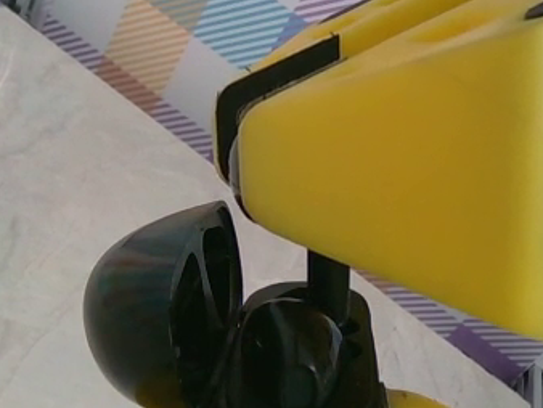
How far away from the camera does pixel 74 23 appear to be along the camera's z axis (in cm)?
76.9

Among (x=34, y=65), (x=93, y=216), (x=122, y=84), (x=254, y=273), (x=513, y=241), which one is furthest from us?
(x=122, y=84)

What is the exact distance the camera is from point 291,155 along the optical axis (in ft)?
0.242

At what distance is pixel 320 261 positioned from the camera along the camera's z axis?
0.275 ft

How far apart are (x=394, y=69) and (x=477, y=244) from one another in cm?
2.0

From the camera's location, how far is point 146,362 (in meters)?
0.070

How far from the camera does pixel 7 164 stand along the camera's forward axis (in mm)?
515

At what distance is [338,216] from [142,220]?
48.8 cm

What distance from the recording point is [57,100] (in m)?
0.618

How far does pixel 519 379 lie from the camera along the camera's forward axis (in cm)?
69.9

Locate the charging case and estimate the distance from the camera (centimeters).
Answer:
[291,386], 6.9 centimeters

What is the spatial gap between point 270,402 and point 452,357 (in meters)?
0.597

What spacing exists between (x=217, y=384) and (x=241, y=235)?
1.729 ft

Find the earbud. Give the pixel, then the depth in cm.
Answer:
(328, 277), 8.3 cm

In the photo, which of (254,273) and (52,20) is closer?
(254,273)

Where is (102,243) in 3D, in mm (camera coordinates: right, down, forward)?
(-132, 31, 500)

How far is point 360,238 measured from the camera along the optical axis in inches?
2.84

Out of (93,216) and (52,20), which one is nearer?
(93,216)

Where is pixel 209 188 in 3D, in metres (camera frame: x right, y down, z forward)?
(-0.062, -0.015, 0.637)
